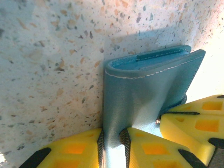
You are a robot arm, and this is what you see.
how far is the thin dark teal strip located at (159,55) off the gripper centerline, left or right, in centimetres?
right 2.9 centimetres

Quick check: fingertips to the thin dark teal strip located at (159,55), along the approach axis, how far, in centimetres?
approximately 2.1 centimetres

